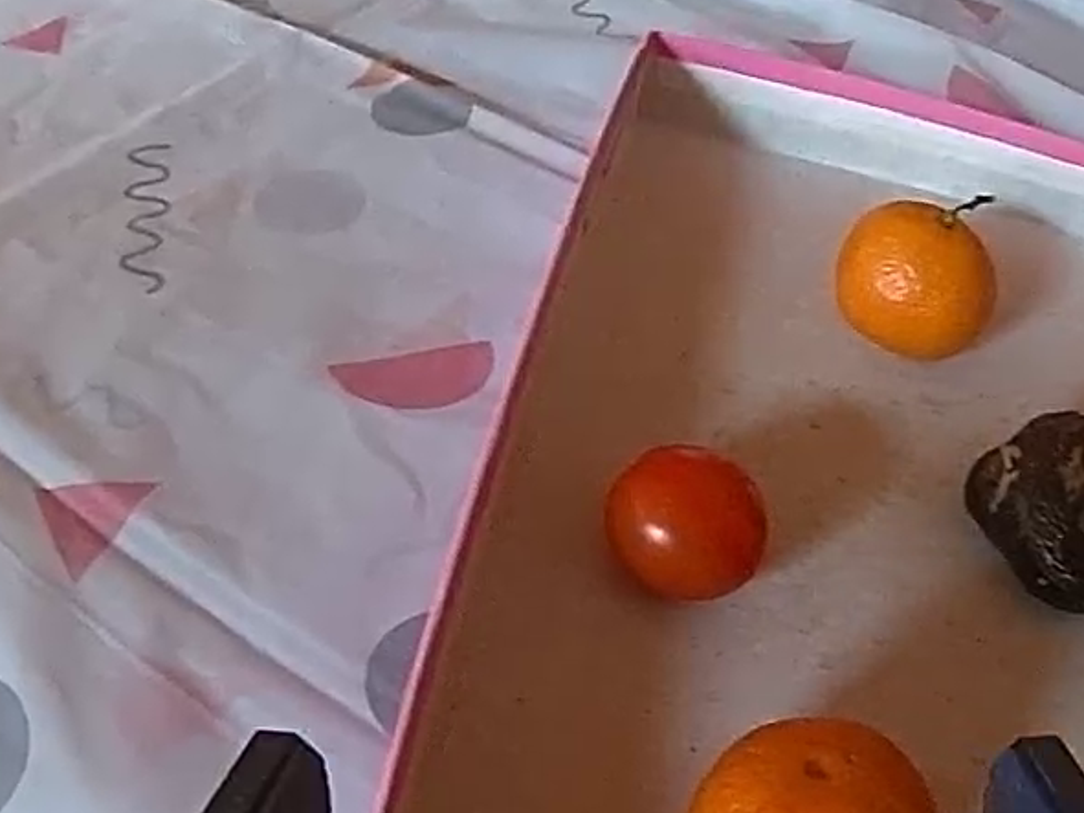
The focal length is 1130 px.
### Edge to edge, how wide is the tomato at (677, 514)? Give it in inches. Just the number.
1.2

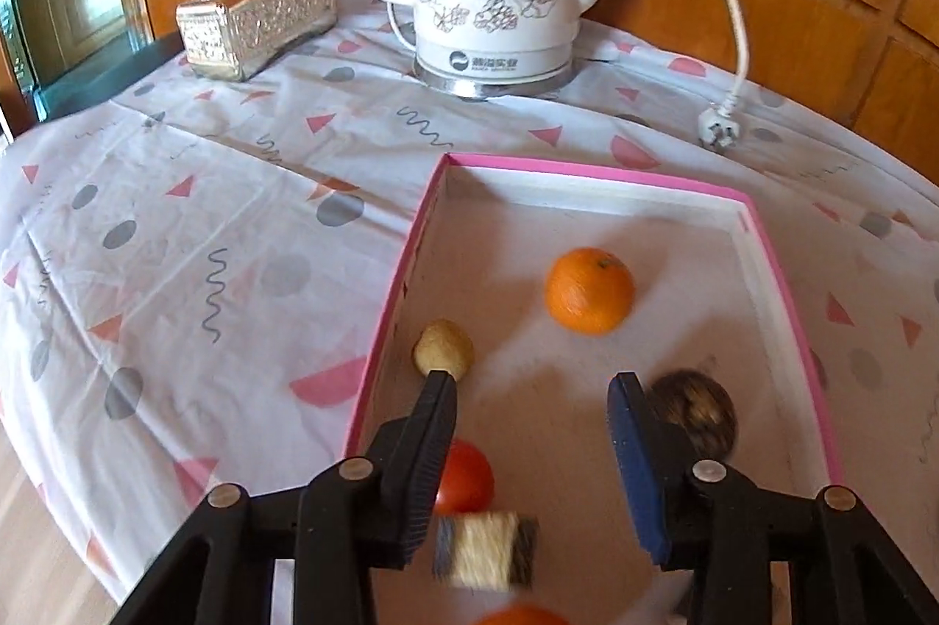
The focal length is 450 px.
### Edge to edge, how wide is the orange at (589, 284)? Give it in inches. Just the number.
1.5

